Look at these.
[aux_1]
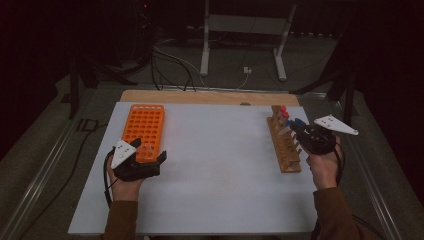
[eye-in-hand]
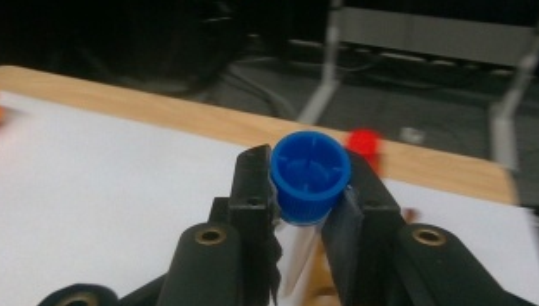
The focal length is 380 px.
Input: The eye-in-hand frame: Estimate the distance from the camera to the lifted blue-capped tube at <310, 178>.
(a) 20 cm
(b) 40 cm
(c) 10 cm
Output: c
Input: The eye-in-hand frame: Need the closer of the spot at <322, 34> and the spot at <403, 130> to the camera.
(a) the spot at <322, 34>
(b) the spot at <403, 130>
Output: b
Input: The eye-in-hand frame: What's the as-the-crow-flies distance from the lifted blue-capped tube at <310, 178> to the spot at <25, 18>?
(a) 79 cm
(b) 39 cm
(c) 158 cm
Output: c
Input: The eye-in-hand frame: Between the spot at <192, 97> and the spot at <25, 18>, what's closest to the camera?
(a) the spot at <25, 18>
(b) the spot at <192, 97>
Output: a
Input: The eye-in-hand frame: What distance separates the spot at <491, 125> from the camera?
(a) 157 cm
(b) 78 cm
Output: a
